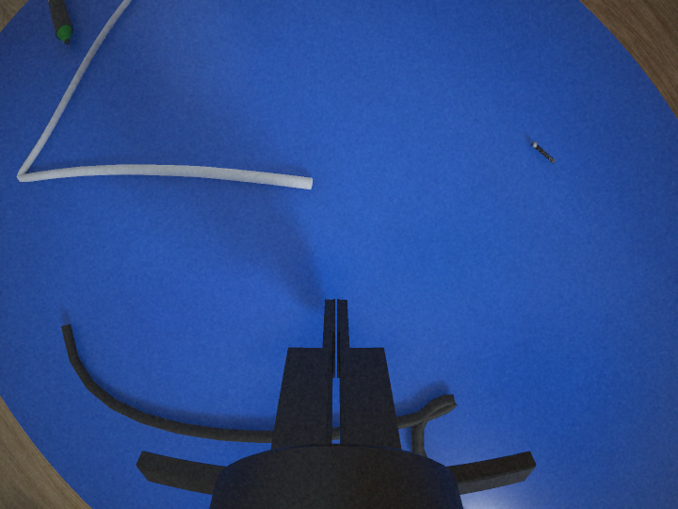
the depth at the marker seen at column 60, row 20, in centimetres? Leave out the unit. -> 14.3
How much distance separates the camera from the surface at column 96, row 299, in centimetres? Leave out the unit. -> 14.9
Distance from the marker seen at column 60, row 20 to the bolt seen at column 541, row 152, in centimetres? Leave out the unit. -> 34.6
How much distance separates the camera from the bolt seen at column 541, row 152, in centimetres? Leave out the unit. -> 16.2
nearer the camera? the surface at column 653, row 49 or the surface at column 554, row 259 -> surface at column 554, row 259
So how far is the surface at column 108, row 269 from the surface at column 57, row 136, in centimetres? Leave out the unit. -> 10.2
